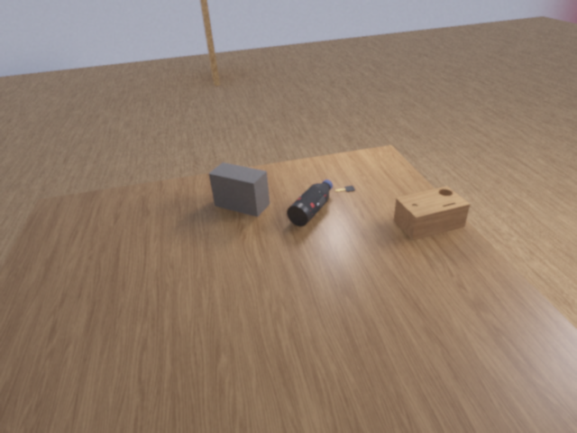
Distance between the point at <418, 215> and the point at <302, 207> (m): 0.263 m
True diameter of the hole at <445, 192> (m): 0.033 m
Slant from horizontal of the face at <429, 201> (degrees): 0 deg
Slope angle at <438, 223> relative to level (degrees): 90 deg
